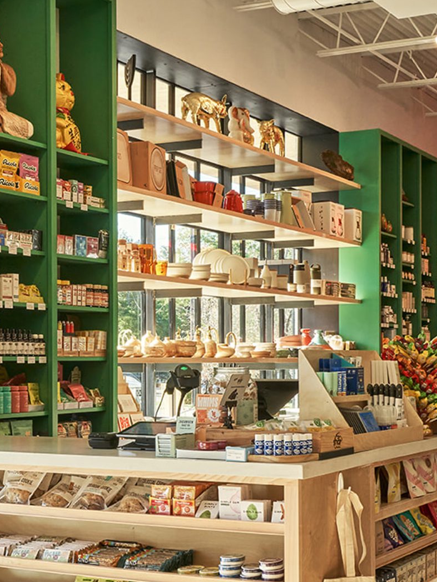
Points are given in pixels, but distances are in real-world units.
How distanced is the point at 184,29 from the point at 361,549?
18.1 ft

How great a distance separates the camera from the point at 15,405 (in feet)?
20.1

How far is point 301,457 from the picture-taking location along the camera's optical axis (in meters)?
3.96

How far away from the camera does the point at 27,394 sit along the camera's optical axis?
6.22m

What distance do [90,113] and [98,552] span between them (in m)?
3.47

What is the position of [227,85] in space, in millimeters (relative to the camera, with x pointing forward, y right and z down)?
(9523, 74, -1760)

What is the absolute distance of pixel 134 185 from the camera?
24.2 ft

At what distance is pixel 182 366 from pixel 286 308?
668 centimetres

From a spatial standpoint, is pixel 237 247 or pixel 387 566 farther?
pixel 237 247

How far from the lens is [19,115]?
21.1ft

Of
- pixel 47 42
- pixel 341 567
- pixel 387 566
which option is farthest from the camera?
pixel 47 42

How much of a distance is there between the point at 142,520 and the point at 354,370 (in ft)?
4.03

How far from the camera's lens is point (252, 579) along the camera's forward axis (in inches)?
156

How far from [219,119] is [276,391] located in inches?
176

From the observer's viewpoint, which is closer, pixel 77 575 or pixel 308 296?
pixel 77 575

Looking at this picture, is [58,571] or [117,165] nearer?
[58,571]

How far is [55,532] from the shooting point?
469 centimetres

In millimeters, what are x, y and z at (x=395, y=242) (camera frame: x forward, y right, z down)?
(11922, 1880, -515)

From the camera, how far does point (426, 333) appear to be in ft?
34.6

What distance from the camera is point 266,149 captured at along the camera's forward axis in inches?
376

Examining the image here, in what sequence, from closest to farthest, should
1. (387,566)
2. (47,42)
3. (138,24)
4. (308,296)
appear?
(387,566), (47,42), (138,24), (308,296)

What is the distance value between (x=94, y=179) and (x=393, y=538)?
314 cm

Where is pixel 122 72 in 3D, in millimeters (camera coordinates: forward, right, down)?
(8818, -772, -1740)
